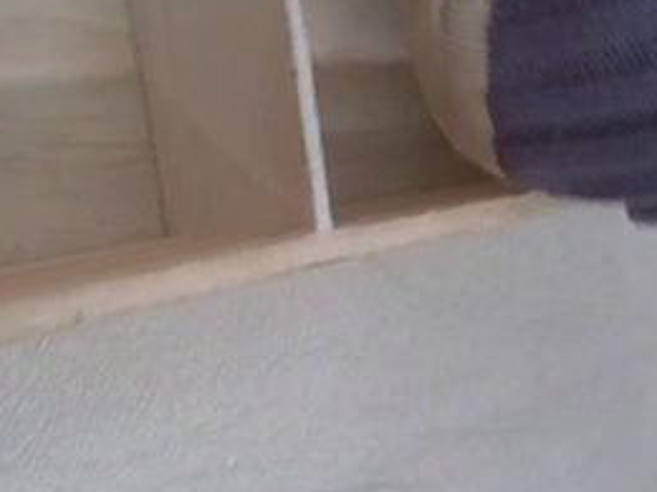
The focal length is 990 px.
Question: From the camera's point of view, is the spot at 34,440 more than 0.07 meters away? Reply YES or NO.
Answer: YES.

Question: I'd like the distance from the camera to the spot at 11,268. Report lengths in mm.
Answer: 177 millimeters.

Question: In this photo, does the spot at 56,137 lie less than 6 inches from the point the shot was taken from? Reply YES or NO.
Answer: NO.

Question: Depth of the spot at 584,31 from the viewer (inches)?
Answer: 6.8 inches.

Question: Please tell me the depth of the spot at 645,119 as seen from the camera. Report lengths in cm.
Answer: 17.4 centimeters.

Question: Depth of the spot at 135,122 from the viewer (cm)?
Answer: 19.8 centimeters.

